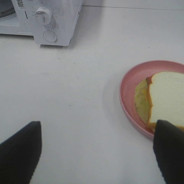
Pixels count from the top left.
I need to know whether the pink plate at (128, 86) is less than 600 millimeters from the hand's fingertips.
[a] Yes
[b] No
[a] Yes

